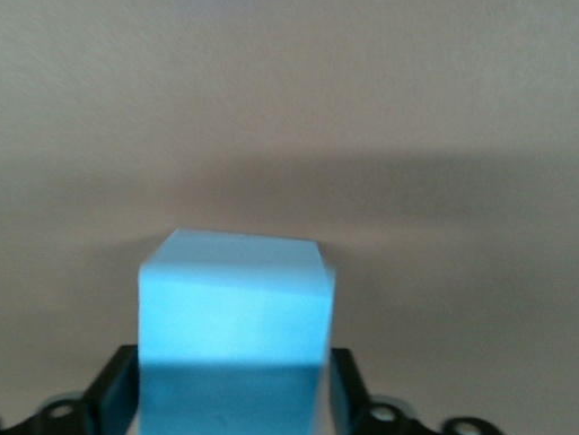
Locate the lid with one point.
No lid visible
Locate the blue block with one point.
<233, 324>
